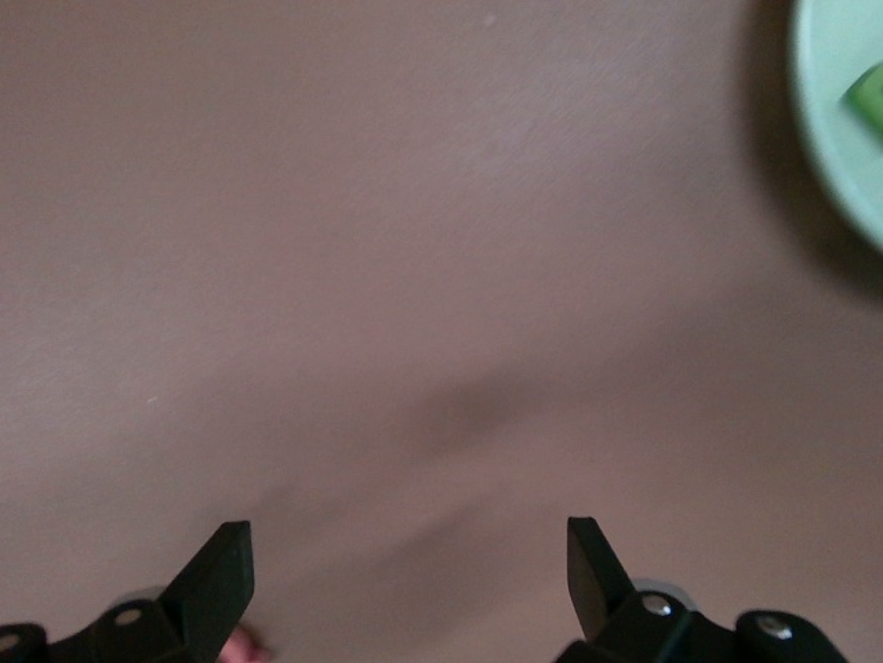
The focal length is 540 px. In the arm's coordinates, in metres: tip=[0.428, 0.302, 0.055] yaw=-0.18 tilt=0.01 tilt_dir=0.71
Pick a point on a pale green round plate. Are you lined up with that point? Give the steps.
Pale green round plate: pixel (835, 33)
Going straight down, the gripper lands at: (416, 459)
Error right in the image: about 0.167 m
Error up in the image: about 0.169 m
Image right, in the arm's axes = (cos(yaw), sin(yaw)) = (cos(-0.18), sin(-0.18)) = (0.984, -0.179)
Image up, in the arm's axes = (-sin(yaw), cos(yaw)) = (0.179, 0.984)
Move = error right * image right + error up * image up = 0.167 * (0.984, -0.179) + 0.169 * (0.179, 0.984) = (0.195, 0.136) m
Goal = tip + move = (0.428, 0.302) + (0.195, 0.136) = (0.623, 0.438) m
Distance to move = sqrt(0.195^2 + 0.136^2) = 0.238 m
Lined up (within 0.02 m)? 0.238 >= 0.02, so no
